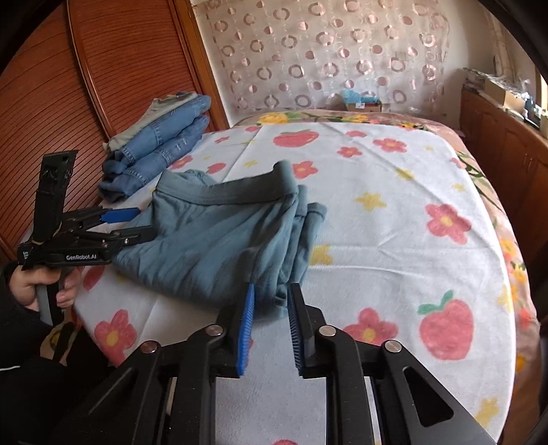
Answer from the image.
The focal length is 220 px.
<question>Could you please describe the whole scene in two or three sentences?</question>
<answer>A blue-grey garment is spread on a white cover with red and yellow flowers, next to a stack of folded clothes that includes denim. A hand holds a black gripper at the left, and the black jaws of another gripper reach in from the bottom. Reddish-brown wooden panels stand on the left, a patterned pale curtain hangs at the back, and a wooden cabinet with items on top is on the right.</answer>
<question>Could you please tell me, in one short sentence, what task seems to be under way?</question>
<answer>Someone appears to be folding clothes using hand-held grippers.</answer>
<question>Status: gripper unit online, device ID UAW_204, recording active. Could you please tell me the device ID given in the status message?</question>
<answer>UAW_204</answer>
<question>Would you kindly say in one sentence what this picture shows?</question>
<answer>A partly folded blue-grey garment lies on a flower-patterned cover, with a hand holding a black gripper beside it and folded jeans stacked nearby.</answer>
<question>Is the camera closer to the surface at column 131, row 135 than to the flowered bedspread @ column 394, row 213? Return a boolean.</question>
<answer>False</answer>
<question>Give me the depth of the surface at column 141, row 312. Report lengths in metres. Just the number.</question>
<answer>0.179</answer>
